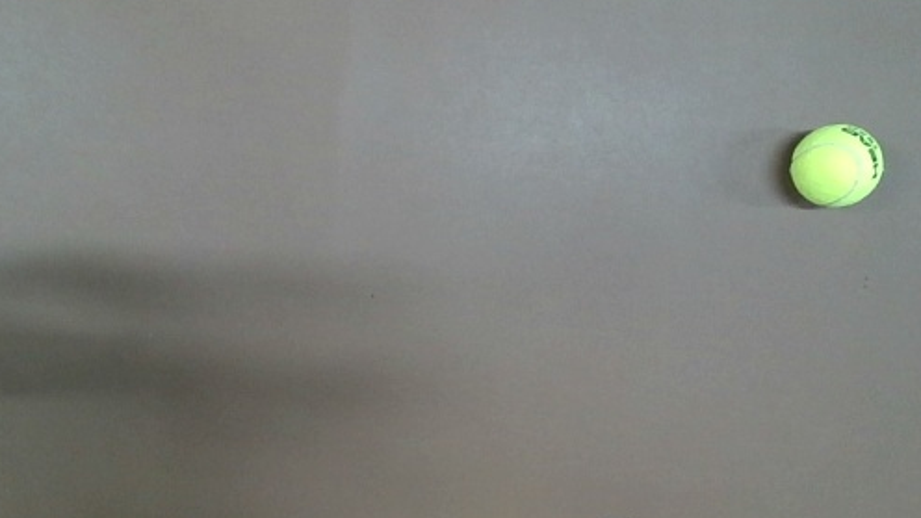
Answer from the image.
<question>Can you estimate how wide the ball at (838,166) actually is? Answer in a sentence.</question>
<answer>My estimate is 6.8 cm.</answer>
